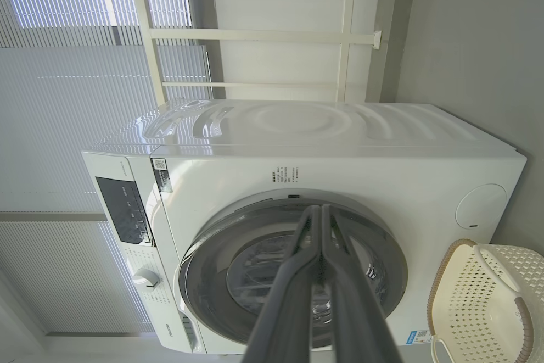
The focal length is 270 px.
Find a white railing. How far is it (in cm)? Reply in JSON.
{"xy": [341, 37], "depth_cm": 112.4}
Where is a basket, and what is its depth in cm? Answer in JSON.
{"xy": [509, 312], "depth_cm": 56.4}
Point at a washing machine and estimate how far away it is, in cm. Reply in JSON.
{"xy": [211, 172], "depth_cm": 45.2}
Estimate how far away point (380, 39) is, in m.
1.110
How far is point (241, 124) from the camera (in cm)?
55.1
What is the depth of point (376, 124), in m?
0.586
